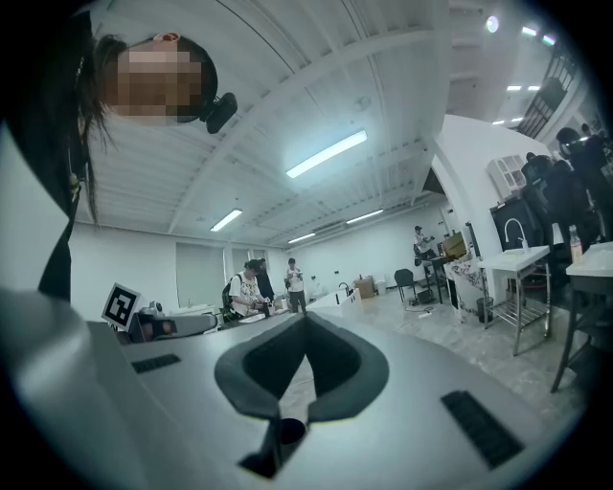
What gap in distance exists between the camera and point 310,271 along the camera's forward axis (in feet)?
19.15

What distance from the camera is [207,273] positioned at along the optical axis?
368.8cm

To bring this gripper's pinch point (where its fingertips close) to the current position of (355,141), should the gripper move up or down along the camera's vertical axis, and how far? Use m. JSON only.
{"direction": "up", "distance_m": 1.297}

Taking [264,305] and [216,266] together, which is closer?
[264,305]

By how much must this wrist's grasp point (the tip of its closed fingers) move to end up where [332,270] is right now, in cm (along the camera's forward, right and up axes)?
(530.3, 108.0, -97.5)

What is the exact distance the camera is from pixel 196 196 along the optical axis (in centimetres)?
227.7

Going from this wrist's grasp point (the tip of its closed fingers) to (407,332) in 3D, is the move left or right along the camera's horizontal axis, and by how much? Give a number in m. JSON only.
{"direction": "right", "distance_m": 1.468}

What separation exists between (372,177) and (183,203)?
3821 millimetres

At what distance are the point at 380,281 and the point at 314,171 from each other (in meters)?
4.04

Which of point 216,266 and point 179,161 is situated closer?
point 179,161

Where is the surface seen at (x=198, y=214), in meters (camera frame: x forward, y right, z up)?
(2.854, -2.437, 0.662)

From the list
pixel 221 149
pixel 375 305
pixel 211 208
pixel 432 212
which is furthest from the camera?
pixel 432 212

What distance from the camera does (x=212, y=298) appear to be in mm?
3537

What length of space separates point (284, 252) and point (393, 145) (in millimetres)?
5040

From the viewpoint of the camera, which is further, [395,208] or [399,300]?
[395,208]

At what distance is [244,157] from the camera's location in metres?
1.81

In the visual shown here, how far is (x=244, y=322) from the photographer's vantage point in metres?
1.47

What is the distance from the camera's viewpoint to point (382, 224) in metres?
4.66

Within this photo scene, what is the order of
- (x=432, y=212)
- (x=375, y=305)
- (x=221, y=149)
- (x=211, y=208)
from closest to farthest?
1. (x=221, y=149)
2. (x=211, y=208)
3. (x=375, y=305)
4. (x=432, y=212)

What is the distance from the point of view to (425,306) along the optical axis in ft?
7.08

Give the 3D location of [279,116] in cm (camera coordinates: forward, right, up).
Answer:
(133.5, -29.5, 147.4)

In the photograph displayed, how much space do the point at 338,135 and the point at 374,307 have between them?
12.141 ft

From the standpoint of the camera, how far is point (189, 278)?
3.21 metres

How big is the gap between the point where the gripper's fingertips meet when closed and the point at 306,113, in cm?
201.9

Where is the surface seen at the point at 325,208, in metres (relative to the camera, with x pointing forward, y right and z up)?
(4.003, 0.578, 1.008)

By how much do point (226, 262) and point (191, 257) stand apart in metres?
1.12

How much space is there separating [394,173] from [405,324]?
121.35 inches
